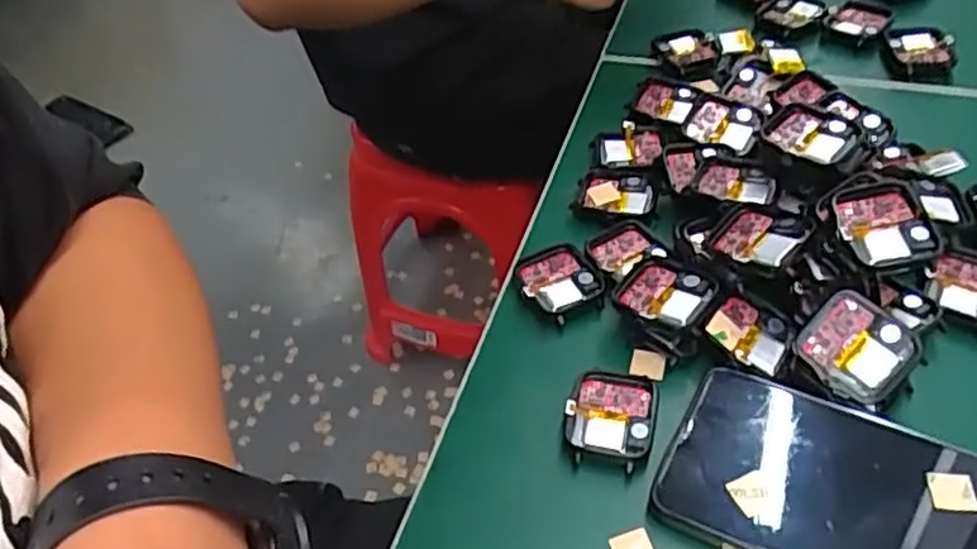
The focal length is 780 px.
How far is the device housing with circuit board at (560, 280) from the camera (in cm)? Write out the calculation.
Opposite edges: (523, 296), (585, 258)
Physical size ≈ 3.8 cm
Apparent size = sqrt((585 - 523)^2 + (296 - 258)^2) = 73 px
Depth = focal length * physical size / apparent size = 780 * 3.8 / 73 = 40.6 cm
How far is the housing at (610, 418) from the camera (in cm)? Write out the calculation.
Opposite edges: (627, 375), (627, 478)
Physical size ≈ 4.5 cm
Apparent size = 478 - 375 = 103 px
Depth = focal length * physical size / apparent size = 780 * 4.5 / 103 = 34.1 cm
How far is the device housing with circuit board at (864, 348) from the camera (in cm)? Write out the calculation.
Opposite edges: (817, 311), (899, 384)
Physical size ≈ 4.7 cm
Apparent size = sqrt((899 - 817)^2 + (384 - 311)^2) = 110 px
Depth = focal length * physical size / apparent size = 780 * 4.7 / 110 = 33.3 cm
